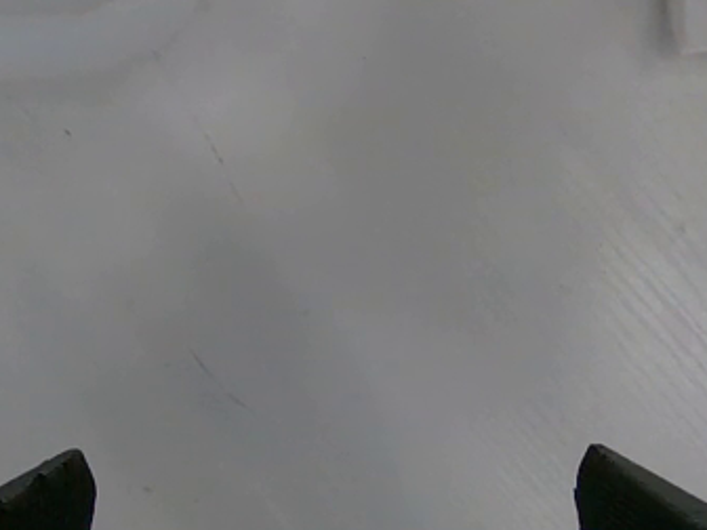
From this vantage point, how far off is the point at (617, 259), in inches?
11
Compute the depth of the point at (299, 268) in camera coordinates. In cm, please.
29
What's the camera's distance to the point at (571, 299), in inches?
11
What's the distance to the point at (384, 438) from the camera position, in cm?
29
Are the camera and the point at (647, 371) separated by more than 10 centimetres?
Yes.
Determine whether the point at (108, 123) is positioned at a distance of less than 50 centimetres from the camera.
Yes.
